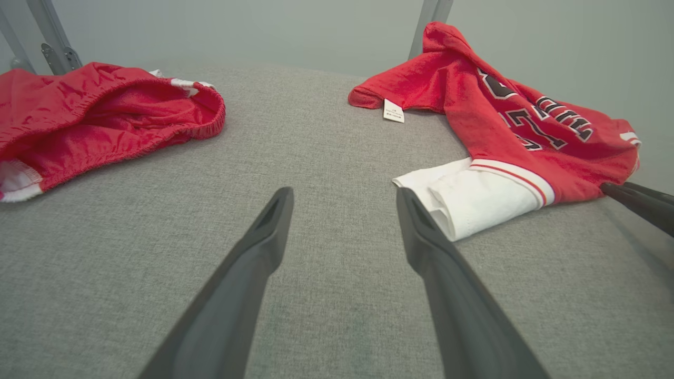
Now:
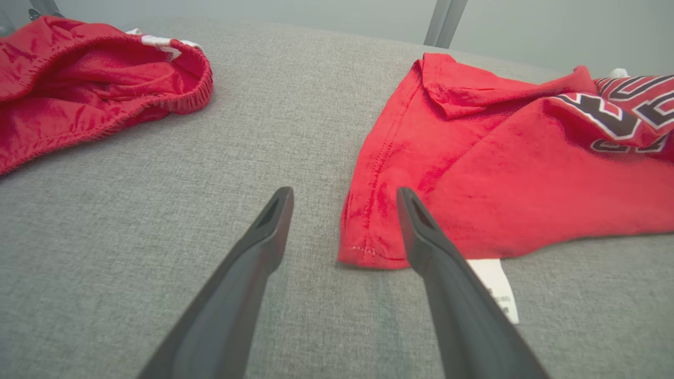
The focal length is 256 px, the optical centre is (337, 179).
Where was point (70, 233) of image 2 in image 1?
[119, 226]
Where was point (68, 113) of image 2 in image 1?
[111, 137]
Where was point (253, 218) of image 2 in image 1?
[258, 214]
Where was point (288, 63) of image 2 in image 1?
[283, 99]
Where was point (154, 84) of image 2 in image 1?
[180, 116]
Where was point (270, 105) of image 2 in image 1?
[270, 132]
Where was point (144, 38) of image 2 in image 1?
[173, 80]
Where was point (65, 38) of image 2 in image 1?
[109, 79]
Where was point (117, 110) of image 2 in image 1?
[150, 136]
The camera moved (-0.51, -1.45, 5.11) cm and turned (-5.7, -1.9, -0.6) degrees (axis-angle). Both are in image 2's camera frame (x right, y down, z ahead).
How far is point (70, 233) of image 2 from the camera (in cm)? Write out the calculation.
Same point in image 1: (119, 226)
Lens distortion: too large to triangulate
Depth by eye ~ 12.4 cm
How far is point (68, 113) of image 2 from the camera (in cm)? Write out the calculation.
Same point in image 1: (111, 137)
Lens distortion: too large to triangulate
Depth by eye ~ 16.2 cm
